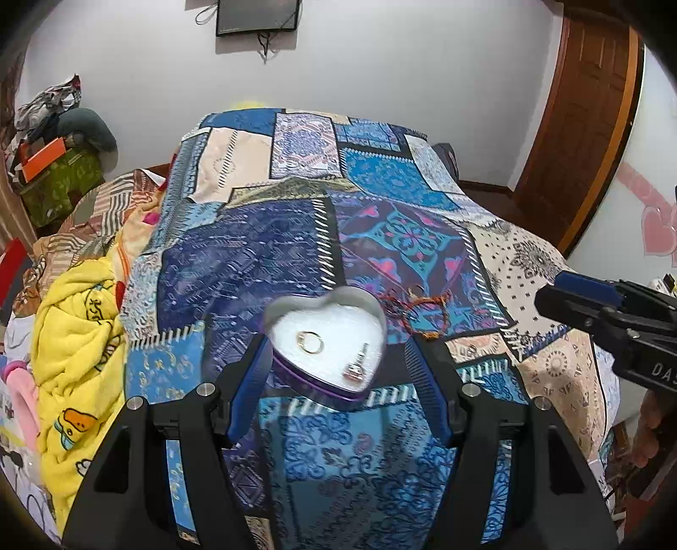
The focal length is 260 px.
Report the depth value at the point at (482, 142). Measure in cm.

154.7 cm

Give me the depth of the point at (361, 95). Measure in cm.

120.8 cm

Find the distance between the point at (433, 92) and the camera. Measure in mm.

1230 mm

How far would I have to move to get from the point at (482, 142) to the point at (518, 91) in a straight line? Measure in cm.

56.3 cm

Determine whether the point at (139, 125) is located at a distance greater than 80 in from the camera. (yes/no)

no

